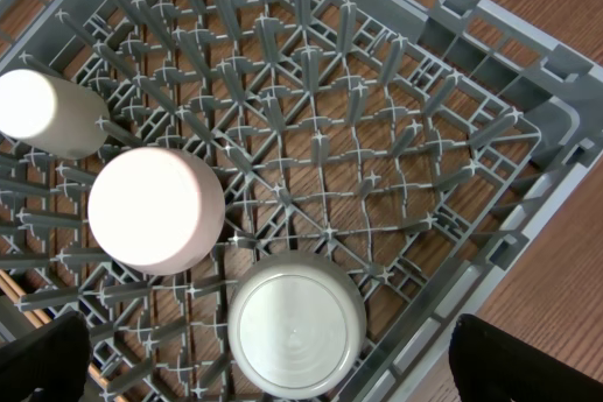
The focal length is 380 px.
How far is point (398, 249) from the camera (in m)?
0.359
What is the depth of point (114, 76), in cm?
42.1
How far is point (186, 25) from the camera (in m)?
0.420
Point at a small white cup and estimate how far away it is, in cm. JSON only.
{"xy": [47, 110], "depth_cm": 30.4}
